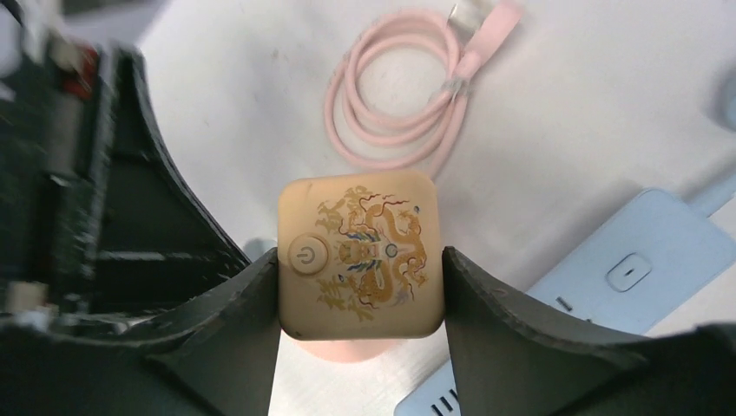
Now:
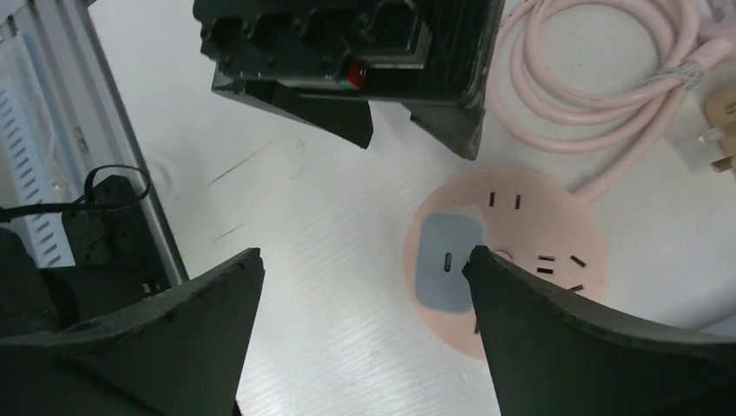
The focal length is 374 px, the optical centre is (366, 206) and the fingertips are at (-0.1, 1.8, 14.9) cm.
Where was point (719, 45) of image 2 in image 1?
[469, 56]
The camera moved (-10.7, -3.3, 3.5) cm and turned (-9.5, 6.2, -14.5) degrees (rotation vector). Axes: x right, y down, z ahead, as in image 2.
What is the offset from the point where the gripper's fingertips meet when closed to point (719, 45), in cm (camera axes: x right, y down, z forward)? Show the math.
Match in image 1: (469, 56)
Lens distortion: small
Corrected for the turn = (469, 56) rotated by (9.5, -6.2, 14.5) degrees = (477, 13)
Shift in x = 477 - 719 = -242 px
Pixels from centre = 477 - 366 = 111 px
Depth = (focal length × move right - pixels from centre × move ahead) / shift = (374 × (-10.7) - 111 × 3.5) / (-242) = (-4001.8 - 388.5) / (-242) = -4390.3 / (-242) = 18.1 cm
Right of the camera ≈ 17.3 cm
Down from the camera ≈ -7.8 cm
Offset = (right, down, depth) - fingertips = (17.3, -7.8, 18.1) - (-0.1, 1.8, 14.9) = (17.4, -9.6, 3.2) cm
Is that point where the fingertips would close? no
